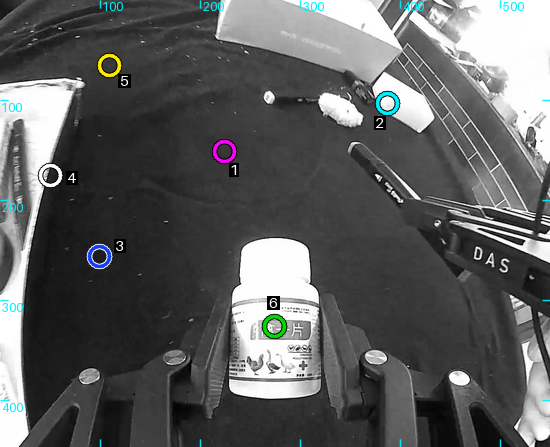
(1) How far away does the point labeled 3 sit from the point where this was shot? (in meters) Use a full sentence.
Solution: The point labeled 3 has a depth from the camera of 0.165 meters.
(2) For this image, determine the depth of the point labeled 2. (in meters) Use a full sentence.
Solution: The depth of the point labeled 2 is 0.408 meters.
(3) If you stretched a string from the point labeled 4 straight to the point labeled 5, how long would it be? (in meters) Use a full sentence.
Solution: The Euclidean distance from the point labeled 4 to the point labeled 5 measures 0.185 meters.
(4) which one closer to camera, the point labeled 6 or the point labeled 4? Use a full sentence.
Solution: From the camera's viewpoint, the closer of the point labeled 6 and the point labeled 4 is the point labeled 6.
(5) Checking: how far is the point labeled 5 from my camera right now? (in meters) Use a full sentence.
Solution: The point labeled 5 sits 0.252 meters from the camera.
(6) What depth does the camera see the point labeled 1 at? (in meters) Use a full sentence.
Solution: From the viewpoint of this photo, the point labeled 1 is 0.249 meters away.
